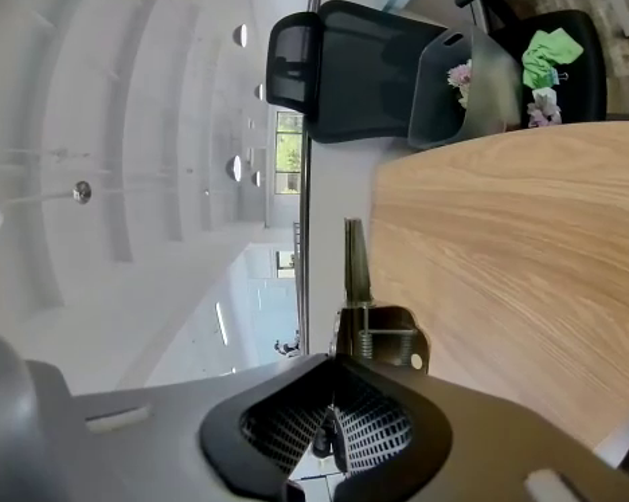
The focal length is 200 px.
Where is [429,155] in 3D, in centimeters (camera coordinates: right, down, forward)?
(26.2, -22.8, 40.6)

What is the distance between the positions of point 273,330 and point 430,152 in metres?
6.818

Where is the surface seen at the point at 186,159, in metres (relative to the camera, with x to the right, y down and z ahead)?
(-3.042, -2.167, 4.241)

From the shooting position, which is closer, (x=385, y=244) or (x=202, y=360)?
(x=385, y=244)

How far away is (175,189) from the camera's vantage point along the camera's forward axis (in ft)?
13.189

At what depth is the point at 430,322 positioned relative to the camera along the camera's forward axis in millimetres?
401

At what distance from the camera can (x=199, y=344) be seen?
15.924 feet

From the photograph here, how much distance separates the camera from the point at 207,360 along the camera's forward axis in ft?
16.835

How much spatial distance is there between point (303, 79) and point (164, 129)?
14.909ft

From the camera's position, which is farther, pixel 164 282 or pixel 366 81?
pixel 164 282

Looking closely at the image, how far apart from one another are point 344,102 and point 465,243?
595 mm

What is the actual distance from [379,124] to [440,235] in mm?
466

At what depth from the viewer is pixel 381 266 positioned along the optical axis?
2.225 ft

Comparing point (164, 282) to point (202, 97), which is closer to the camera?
point (164, 282)

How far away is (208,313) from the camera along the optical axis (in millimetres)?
5121

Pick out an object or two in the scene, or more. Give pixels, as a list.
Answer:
- clip (362, 285)

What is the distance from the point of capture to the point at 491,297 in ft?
0.814

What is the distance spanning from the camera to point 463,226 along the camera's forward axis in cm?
31.7
